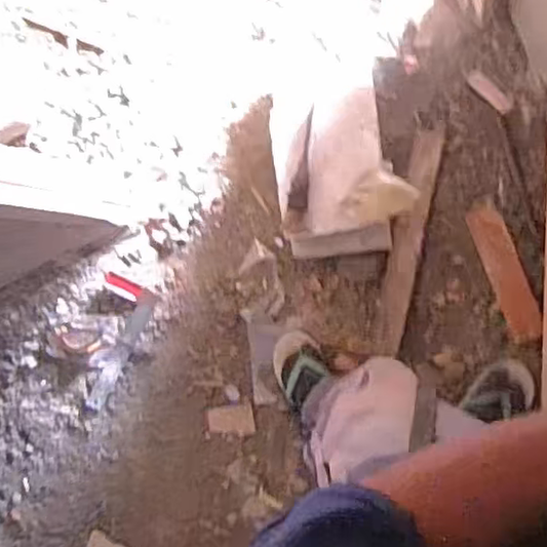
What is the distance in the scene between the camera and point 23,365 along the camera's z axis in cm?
152.3

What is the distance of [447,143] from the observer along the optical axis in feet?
4.371

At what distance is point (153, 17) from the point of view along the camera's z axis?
1482 mm

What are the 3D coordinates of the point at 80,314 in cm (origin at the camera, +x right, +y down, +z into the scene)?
(-42.5, 9.0, 148.6)

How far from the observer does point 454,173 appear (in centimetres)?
134.1

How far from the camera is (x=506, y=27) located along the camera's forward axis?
1261 millimetres

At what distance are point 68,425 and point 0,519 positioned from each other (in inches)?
11.26

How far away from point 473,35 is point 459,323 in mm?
573

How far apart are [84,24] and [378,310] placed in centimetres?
91.6

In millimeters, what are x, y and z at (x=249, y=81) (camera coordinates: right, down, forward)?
(-51, -417, 1449)

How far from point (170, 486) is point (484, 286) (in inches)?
32.54

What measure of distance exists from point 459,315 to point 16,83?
1108 millimetres

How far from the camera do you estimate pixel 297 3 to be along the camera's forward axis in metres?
1.426

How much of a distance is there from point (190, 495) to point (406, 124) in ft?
3.098

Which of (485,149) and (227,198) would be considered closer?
(485,149)

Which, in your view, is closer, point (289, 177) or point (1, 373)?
point (289, 177)

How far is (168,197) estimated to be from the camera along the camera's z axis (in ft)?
4.801

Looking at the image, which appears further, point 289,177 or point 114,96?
point 114,96

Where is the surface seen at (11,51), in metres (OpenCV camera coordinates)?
(-0.597, -0.507, 1.543)

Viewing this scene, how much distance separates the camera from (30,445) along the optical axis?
1.556 m

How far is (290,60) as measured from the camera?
56.16 inches
